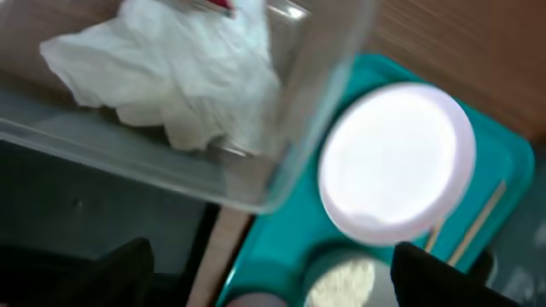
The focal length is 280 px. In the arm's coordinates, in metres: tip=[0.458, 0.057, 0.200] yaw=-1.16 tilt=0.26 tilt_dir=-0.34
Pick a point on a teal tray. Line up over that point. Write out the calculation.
Teal tray: at (294, 233)
Going straight down, the gripper lands at: (238, 139)
Offset right in the image ≈ 0.065 m
Offset up in the image ≈ -0.119 m
Image right, in the arm's axes = (cos(yaw), sin(yaw)) = (cos(-1.16), sin(-1.16)) = (0.399, -0.917)
Image up, in the arm's axes = (-sin(yaw), cos(yaw)) = (0.917, 0.399)
Move = offset right × image right + offset up × image up = 0.065 × (0.399, -0.917) + (-0.119) × (0.917, 0.399) = (-0.083, -0.107) m
Goal = tip + move = (0.458, 0.057) + (-0.083, -0.107) = (0.375, -0.050) m
Length of the move = √((-0.083)² + (-0.107)²) = 0.135 m
Lined up already (within 0.02 m)? 0.135 ≥ 0.02, so no
